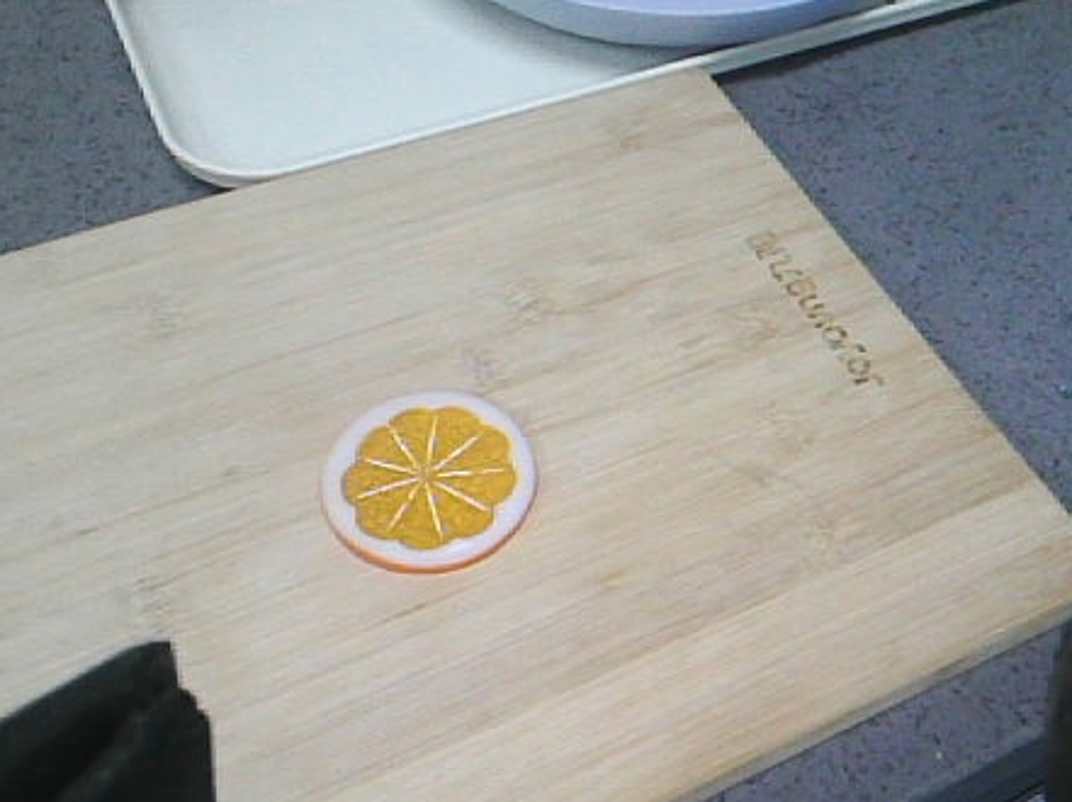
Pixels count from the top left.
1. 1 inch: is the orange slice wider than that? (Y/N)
Y
